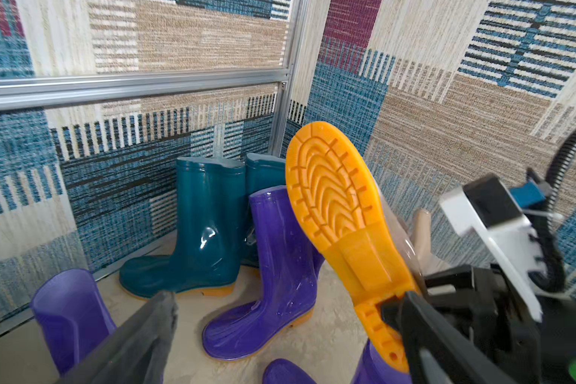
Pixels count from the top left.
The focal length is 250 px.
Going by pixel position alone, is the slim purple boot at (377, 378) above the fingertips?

no

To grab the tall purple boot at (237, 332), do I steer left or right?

left

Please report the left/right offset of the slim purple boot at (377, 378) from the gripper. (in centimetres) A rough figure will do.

right by 9 centimetres

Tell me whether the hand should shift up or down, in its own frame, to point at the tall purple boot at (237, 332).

down

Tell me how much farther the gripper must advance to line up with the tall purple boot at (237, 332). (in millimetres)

about 212 millimetres

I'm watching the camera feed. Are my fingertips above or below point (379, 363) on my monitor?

above

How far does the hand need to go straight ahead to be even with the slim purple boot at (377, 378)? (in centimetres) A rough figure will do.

about 7 centimetres

